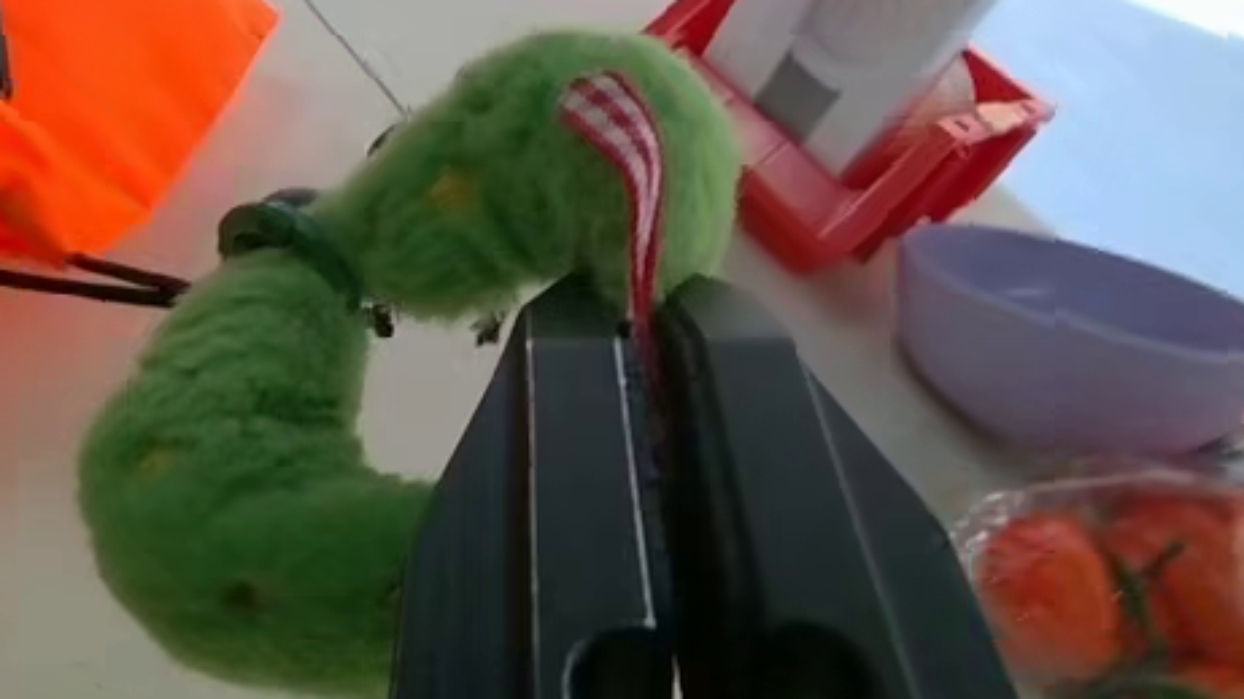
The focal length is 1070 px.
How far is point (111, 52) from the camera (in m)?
0.272
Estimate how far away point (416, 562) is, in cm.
6.6
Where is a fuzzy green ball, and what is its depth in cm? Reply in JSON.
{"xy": [352, 387], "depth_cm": 10.8}
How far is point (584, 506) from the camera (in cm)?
6.5
